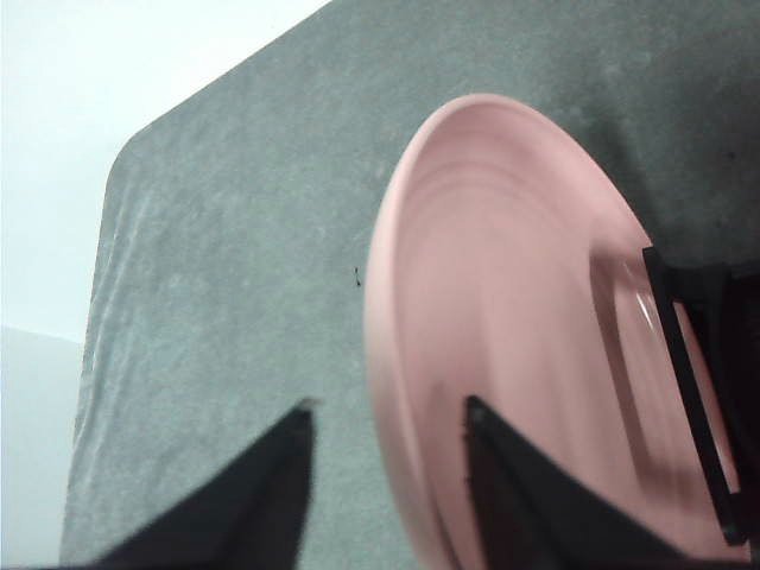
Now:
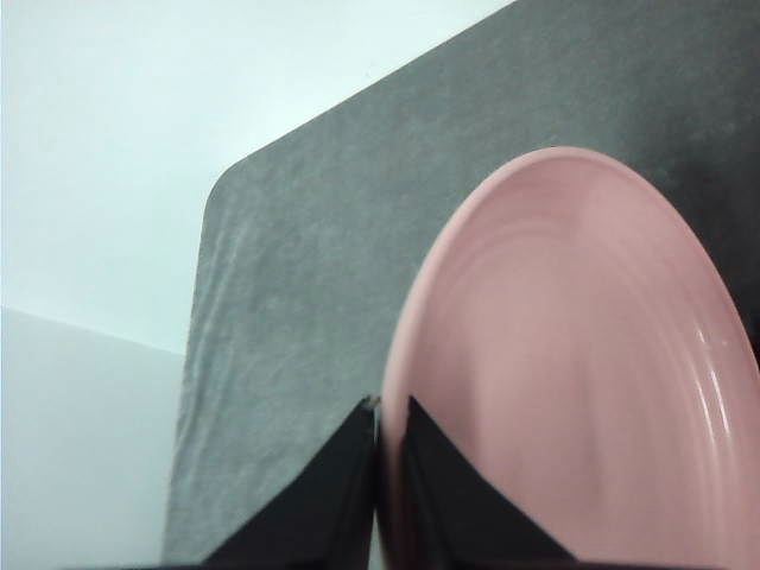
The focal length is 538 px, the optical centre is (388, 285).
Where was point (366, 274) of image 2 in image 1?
[272, 243]
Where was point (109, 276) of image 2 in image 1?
[17, 265]
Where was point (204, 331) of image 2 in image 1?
[104, 317]
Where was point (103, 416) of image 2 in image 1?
[22, 418]
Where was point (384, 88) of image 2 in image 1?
[291, 40]
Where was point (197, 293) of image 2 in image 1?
[96, 276]
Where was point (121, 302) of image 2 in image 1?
[35, 294]
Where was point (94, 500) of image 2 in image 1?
[16, 508]
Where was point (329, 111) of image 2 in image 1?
[235, 68]
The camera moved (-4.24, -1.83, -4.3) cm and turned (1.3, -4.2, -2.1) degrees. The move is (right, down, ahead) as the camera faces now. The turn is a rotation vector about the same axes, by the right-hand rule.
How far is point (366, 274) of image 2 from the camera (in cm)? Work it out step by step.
Match in image 1: (272, 243)
Lens distortion: small
Corrected for the turn = (272, 243) rotated by (-1.3, 4.2, 2.1) degrees = (314, 252)
Disparity in x = 314 - 366 = -52 px
Pixels from centre = 314 - 388 = -74 px
Depth = (focal length * move right - pixels from centre * move ahead) / disparity = (538 * (-4.24) - (-74) * (-4.3)) / (-52) = (-2281.12 - 318.2) / (-52) = -2599.32 / (-52) = 50.0 cm
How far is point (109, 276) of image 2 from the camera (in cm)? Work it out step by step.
Match in image 1: (17, 265)
Lens distortion: small
Corrected for the turn = (17, 265) rotated by (-1.3, 4.2, 2.1) degrees = (73, 266)
Disparity in x = 73 - 109 = -36 px
Pixels from centre = 73 - 388 = -315 px
Depth = (focal length * move right - pixels from centre * move ahead) / disparity = (538 * (-4.24) - (-315) * (-4.3)) / (-36) = (-2281.12 - 1354.5) / (-36) = -3635.62 / (-36) = 101.0 cm
